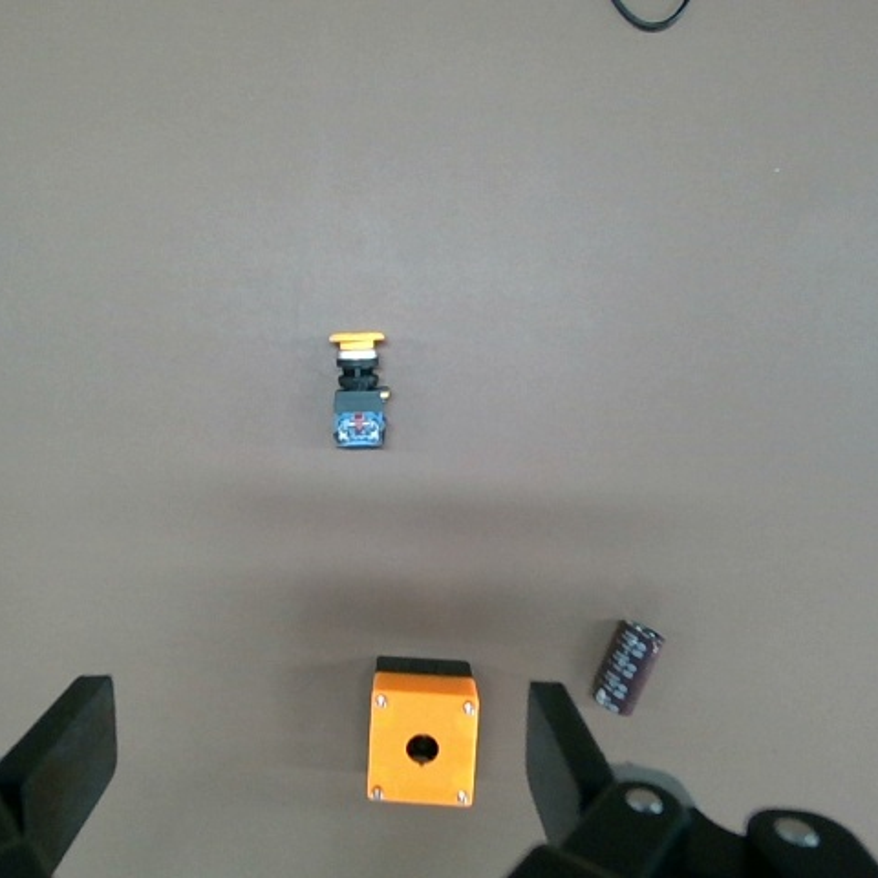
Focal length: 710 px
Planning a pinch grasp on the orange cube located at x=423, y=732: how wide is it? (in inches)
2.9 in

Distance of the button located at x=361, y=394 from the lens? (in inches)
19.3 in

